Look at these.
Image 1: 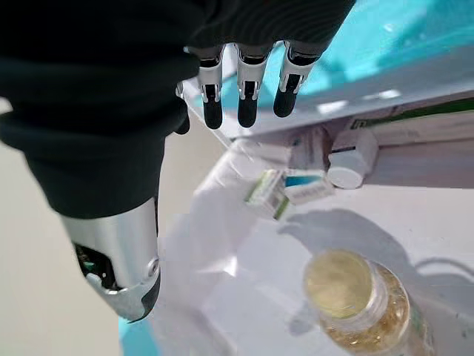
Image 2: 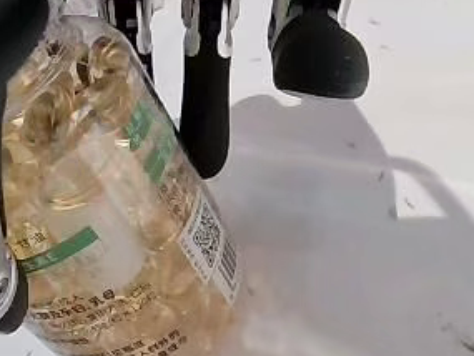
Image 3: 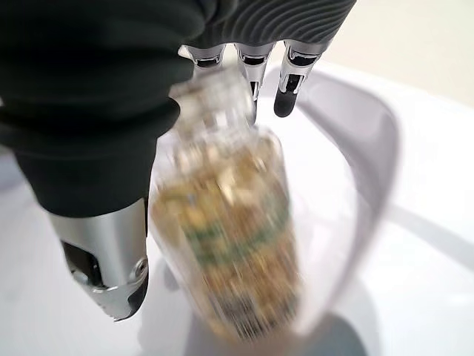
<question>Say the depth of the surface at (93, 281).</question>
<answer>6.3 centimetres</answer>
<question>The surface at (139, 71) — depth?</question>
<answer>4.5 centimetres</answer>
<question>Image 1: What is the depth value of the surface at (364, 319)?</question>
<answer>12.4 centimetres</answer>
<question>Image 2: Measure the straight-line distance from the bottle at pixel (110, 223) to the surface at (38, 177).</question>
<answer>1.7 centimetres</answer>
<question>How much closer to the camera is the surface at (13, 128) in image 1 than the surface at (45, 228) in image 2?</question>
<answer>4.5 centimetres</answer>
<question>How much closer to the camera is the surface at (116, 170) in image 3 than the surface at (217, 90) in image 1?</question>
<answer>6.6 centimetres</answer>
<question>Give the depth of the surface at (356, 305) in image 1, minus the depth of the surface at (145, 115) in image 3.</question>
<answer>7.2 centimetres</answer>
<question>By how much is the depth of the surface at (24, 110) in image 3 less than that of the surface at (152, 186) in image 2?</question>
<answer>6.0 centimetres</answer>
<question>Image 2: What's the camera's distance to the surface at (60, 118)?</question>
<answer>8.8 centimetres</answer>
